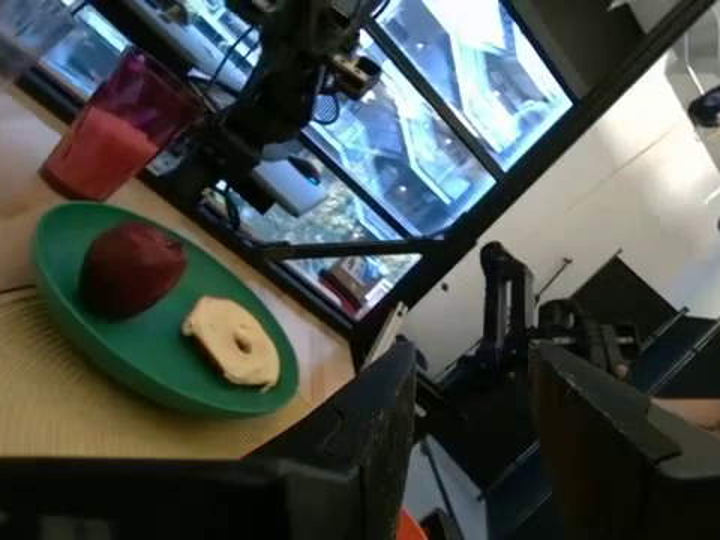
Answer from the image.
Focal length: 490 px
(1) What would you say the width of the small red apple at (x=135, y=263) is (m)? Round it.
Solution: 0.08
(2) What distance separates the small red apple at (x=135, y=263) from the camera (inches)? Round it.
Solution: 14
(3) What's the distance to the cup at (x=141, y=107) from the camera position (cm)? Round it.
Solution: 47
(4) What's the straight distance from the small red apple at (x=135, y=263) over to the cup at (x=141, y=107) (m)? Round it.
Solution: 0.21
